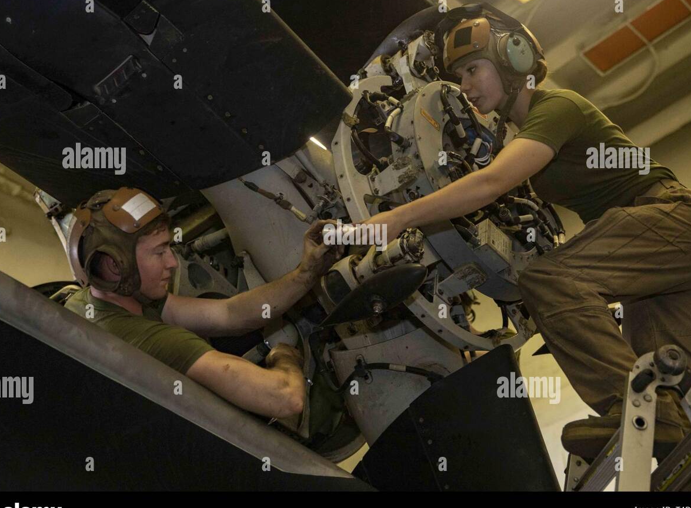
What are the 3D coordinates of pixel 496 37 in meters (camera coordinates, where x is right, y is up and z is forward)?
(0.49, 0.70, 2.82)

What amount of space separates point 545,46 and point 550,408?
2.24m

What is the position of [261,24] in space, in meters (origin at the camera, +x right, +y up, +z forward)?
(-0.24, 0.65, 2.47)

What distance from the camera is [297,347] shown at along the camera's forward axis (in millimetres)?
2884

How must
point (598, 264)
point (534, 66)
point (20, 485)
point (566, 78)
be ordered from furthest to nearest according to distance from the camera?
point (566, 78) → point (534, 66) → point (598, 264) → point (20, 485)

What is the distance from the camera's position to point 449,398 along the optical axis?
2491 mm

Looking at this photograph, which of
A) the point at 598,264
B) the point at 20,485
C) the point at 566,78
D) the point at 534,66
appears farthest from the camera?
the point at 566,78

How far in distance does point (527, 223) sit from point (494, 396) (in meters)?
0.77

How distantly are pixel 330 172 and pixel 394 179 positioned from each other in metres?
0.21

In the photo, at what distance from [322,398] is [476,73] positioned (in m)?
1.19

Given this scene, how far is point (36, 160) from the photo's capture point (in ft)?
9.39

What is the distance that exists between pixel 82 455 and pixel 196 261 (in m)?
1.31

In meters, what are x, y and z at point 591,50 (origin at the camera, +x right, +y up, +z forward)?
(1.51, 1.25, 5.30)

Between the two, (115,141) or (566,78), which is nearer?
(115,141)

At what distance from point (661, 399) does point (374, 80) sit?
150 centimetres

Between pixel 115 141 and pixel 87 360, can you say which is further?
pixel 115 141

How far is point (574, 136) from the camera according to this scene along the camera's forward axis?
8.65ft

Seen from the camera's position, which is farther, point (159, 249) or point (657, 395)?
point (159, 249)

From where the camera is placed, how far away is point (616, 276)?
93.5 inches

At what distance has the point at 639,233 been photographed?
241 cm

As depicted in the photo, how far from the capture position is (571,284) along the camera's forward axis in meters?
2.32

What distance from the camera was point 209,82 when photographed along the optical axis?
2539 millimetres
